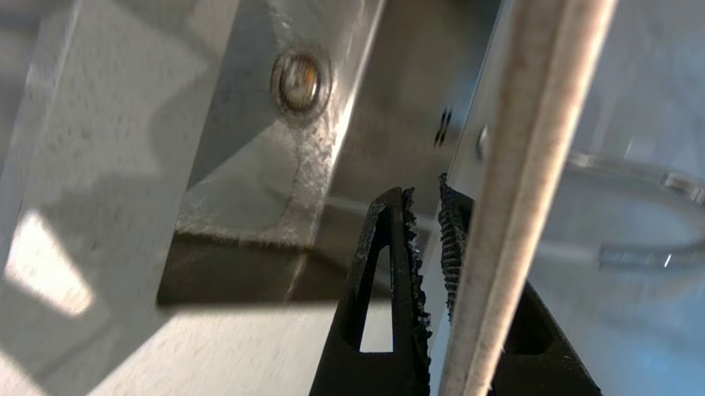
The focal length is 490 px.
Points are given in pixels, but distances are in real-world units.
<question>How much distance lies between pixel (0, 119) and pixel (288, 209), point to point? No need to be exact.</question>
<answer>About 18in</answer>
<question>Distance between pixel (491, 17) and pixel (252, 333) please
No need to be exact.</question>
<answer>About 21in</answer>
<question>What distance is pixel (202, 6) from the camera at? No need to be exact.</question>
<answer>About 13in</answer>
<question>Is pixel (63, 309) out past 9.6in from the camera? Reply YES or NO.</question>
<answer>YES</answer>
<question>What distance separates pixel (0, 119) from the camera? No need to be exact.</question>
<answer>About 12in</answer>
